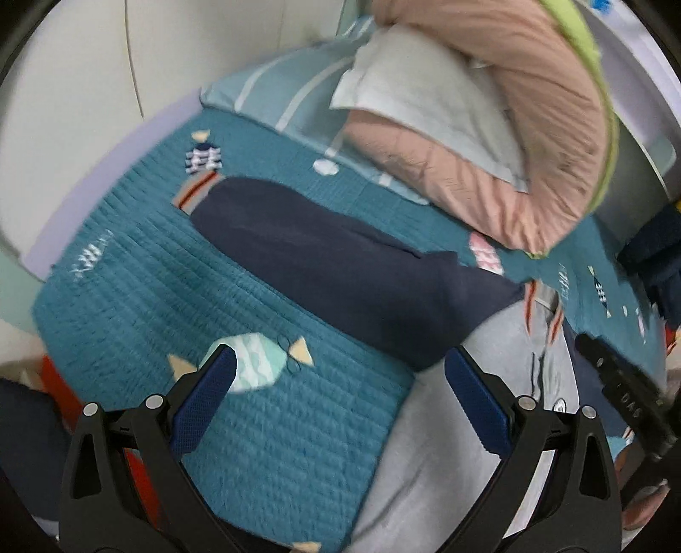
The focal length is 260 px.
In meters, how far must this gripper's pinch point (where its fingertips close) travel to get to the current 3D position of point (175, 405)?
0.09

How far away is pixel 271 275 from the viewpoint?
1.006 ft

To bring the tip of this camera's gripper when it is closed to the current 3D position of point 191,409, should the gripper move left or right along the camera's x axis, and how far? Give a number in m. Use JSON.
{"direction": "left", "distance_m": 0.052}

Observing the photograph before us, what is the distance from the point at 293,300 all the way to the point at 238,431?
0.17 m

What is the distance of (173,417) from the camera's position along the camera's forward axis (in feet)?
0.20

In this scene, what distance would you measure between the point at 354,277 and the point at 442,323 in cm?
13.3

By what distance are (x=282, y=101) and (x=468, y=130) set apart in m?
0.32

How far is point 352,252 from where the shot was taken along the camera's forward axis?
0.34m

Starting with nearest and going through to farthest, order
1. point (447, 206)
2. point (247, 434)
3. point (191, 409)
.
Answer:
1. point (191, 409)
2. point (247, 434)
3. point (447, 206)

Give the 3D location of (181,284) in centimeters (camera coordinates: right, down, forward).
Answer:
(-19.5, 1.3, 27.3)

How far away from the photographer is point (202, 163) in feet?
1.15

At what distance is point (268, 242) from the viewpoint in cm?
31.5

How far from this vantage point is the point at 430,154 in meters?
0.35

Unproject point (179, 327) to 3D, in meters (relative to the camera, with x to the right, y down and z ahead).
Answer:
(-0.187, 0.062, 0.254)

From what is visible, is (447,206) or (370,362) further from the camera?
(447,206)

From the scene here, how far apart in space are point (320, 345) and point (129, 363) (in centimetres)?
23.5

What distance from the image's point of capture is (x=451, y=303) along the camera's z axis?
13.39 inches

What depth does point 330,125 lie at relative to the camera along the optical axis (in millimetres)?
402

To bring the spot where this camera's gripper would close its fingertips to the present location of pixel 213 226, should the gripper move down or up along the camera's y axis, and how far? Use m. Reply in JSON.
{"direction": "up", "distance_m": 0.096}

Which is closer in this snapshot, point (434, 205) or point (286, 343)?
point (286, 343)

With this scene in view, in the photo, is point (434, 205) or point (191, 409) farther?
point (434, 205)

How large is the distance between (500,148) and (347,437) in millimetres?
460

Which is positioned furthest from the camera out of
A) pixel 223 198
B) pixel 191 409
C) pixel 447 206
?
pixel 447 206

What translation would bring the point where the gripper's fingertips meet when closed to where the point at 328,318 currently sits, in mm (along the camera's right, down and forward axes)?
(-15, 18, 172)

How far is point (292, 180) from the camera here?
0.38 meters

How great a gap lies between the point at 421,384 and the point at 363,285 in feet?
0.47

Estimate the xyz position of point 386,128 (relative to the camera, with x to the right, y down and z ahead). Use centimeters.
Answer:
(6.7, -21.6, 34.1)
